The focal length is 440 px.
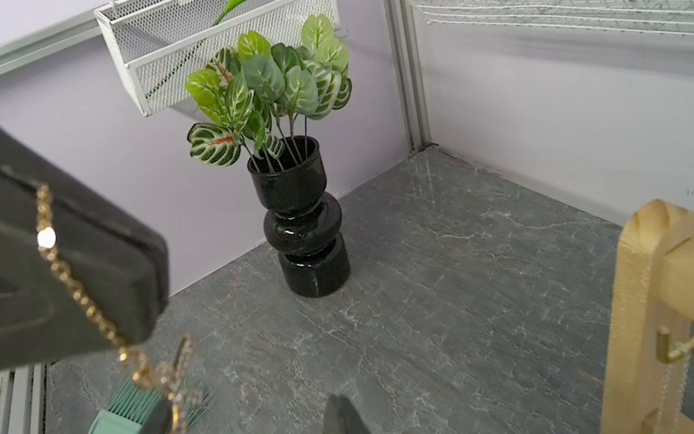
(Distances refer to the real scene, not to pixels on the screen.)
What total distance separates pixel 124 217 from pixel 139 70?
41.4 cm

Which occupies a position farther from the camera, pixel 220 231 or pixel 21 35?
pixel 220 231

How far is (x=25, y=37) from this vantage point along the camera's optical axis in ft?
1.45

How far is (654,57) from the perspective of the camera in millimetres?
524

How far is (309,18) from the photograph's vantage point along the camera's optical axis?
1.611ft

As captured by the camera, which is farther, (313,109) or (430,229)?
(430,229)

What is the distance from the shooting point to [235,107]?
0.43 m

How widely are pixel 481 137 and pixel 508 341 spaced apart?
349mm

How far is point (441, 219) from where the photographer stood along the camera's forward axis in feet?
2.21

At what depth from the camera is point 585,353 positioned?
486 mm

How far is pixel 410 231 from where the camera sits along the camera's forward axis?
0.67 metres

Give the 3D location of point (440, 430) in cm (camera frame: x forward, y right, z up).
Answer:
(44.7, 7.6, -17.6)

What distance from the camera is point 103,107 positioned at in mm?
530

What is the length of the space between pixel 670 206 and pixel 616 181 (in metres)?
0.47

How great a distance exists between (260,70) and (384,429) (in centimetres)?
35.5

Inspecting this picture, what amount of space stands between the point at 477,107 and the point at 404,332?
37.2cm

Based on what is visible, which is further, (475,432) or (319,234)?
(319,234)

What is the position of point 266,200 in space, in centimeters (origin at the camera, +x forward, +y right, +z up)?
(52.0, -9.8, 1.9)

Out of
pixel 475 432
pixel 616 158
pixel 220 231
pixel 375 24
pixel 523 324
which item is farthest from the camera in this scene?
pixel 375 24

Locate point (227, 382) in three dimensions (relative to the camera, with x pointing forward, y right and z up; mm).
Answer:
(514, -142, -178)

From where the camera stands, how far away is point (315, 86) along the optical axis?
0.47 m

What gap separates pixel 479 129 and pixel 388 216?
0.20m

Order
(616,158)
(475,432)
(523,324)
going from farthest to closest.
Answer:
(616,158) > (523,324) > (475,432)
